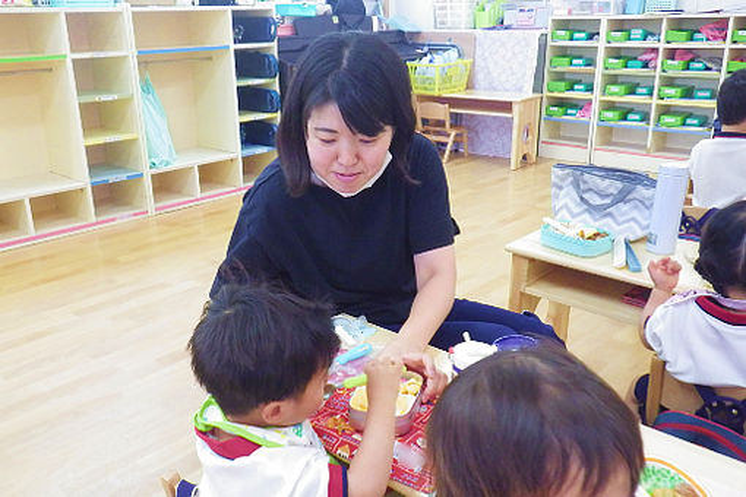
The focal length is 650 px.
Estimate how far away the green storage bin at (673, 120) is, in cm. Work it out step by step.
Endpoints: (657, 119), (686, 119)
Actual size ~ 21.7 cm
Size in pixels = 686 - 657 = 29 px
Distance = focal length * actual size / size in pixels = 650 * 21.7 / 29 = 486.4 cm
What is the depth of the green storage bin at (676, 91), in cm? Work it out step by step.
Endpoints: (658, 92), (691, 91)
Actual size ~ 24.6 cm
Size in pixels = sqrt((691 - 658)**2 + (92 - 91)**2) = 33 px
Distance = focal length * actual size / size in pixels = 650 * 24.6 / 33 = 484.5 cm
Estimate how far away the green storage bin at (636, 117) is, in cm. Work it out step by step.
Endpoints: (626, 115), (648, 117)
Actual size ~ 18.1 cm
Size in pixels = sqrt((648 - 626)**2 + (117 - 115)**2) = 22 px
Distance = focal length * actual size / size in pixels = 650 * 18.1 / 22 = 534.8 cm
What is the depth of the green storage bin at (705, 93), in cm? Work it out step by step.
Endpoints: (691, 93), (716, 93)
Actual size ~ 18.1 cm
Size in pixels = 716 - 691 = 25 px
Distance = focal length * actual size / size in pixels = 650 * 18.1 / 25 = 470.6 cm
